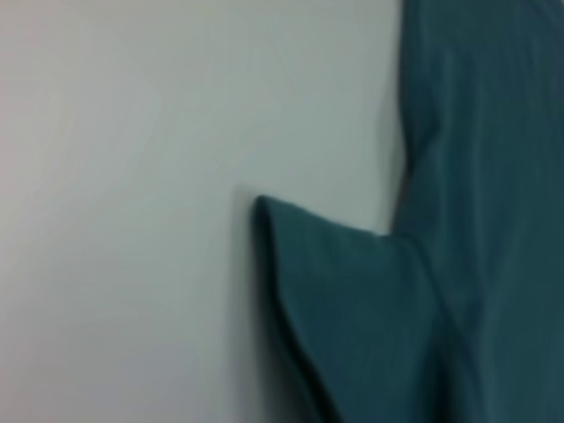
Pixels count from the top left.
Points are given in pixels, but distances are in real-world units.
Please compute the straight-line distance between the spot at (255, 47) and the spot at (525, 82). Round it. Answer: My estimate is 0.28 metres.
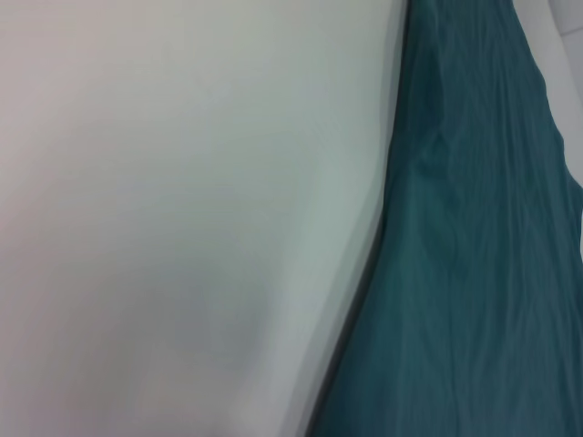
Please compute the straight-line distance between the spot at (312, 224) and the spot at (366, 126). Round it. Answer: My estimate is 0.08 metres.
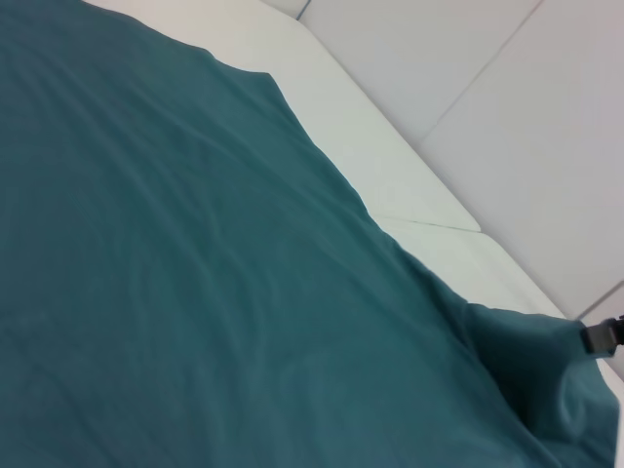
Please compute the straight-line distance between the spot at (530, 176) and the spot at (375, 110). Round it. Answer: My estimate is 0.29 metres.
